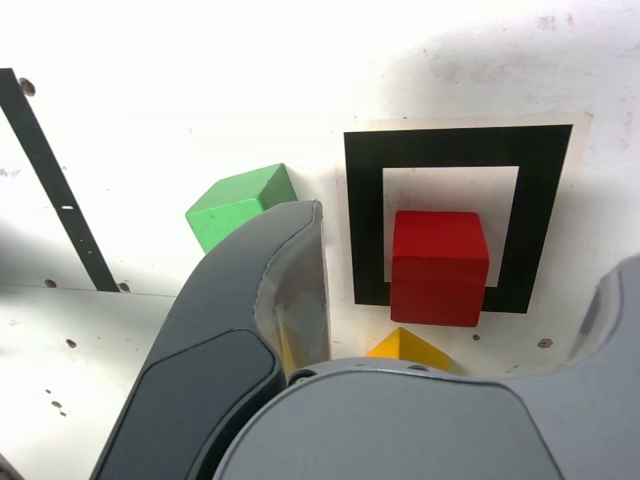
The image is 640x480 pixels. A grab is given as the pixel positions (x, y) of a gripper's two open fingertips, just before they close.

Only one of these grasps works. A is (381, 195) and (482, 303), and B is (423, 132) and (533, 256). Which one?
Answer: A

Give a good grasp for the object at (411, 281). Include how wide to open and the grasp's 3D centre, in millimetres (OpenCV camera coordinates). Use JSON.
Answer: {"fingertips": [[371, 250], [499, 258]], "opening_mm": 63, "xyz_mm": [59, 7, 198]}

